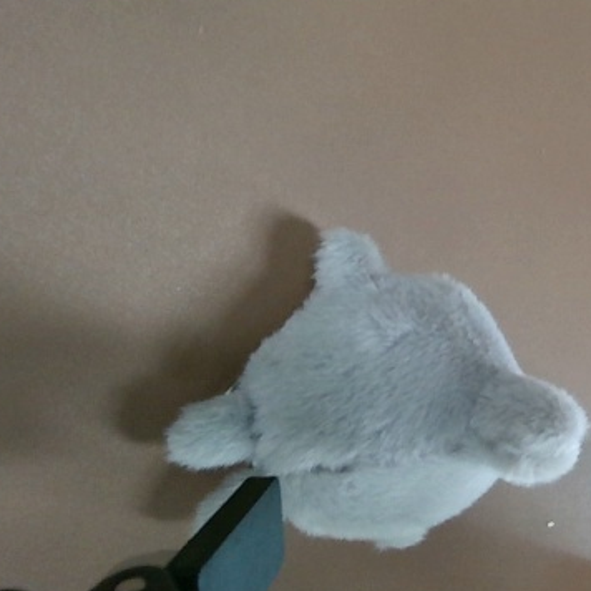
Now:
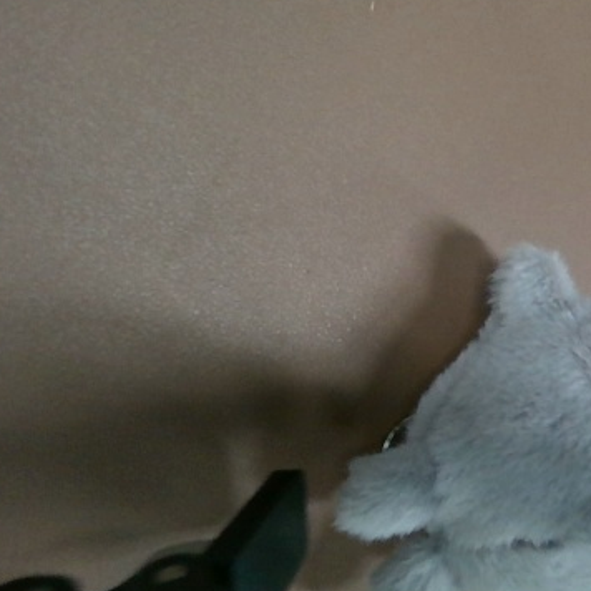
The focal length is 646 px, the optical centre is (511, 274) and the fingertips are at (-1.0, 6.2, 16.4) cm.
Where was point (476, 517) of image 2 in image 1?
[283, 448]
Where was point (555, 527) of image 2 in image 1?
[345, 454]
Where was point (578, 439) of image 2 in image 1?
[366, 383]
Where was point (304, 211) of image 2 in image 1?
[142, 200]
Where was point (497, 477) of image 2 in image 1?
[298, 415]
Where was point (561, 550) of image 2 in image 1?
[352, 473]
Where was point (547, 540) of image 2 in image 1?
[339, 465]
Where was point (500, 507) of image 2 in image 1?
[300, 439]
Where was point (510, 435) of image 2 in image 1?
[310, 381]
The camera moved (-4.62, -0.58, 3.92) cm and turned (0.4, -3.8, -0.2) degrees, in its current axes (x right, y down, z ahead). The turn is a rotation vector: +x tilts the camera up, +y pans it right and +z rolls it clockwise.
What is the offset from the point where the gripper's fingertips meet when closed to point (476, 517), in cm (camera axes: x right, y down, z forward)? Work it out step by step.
Same point in image 1: (283, 448)
Lens distortion: small
Without the rotation = (283, 448) rotated by (-0.4, 3.8, 0.2) degrees = (329, 448)
Parallax in x = 329 - 476 = -147 px
Pixels from centre = 329 - 511 = -182 px
Depth = (focal length * move right - pixels from centre * move ahead) / parallax = (646 * (-4.62) - (-182) * 3.92) / (-147) = (-2984.52 - (-713.44)) / (-147) = -2271.08 / (-147) = 15.4 cm
Right of the camera = (x - centre x) * depth / focal length = (476 - 511) * 15.4 / 646 = -0.8 cm
Down from the camera = (y - centre y) * depth / focal length = (517 - 274) * 15.4 / 646 = 5.8 cm
From the fingertips = (right, down, depth) - fingertips = (-0.8, 5.8, 15.4) - (-1.0, 6.2, 16.4) = (0.2, -0.4, -1.0) cm
Would the fingertips close on that exact spot? yes
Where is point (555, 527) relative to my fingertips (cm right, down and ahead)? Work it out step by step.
Same point in image 1: (345, 454)
Lens distortion: small
Without the rotation = (345, 454) rotated by (-0.4, 3.8, 0.2) degrees = (389, 456)
Parallax in x = 389 - 555 = -166 px
Pixels from centre = 389 - 511 = -122 px
Depth = (focal length * move right - pixels from centre * move ahead) / parallax = (646 * (-4.62) - (-122) * 3.92) / (-166) = (-2984.52 - (-478.24)) / (-166) = -2506.28 / (-166) = 15.1 cm
Right of the camera = (x - centre x) * depth / focal length = (555 - 511) * 15.1 / 646 = 1.0 cm
Down from the camera = (y - centre y) * depth / focal length = (527 - 274) * 15.1 / 646 = 5.9 cm
From the fingertips = (right, down, depth) - fingertips = (1.0, 5.9, 15.1) - (-1.0, 6.2, 16.4) = (2.0, -0.3, -1.3) cm
Would the fingertips close on that exact spot? maybe
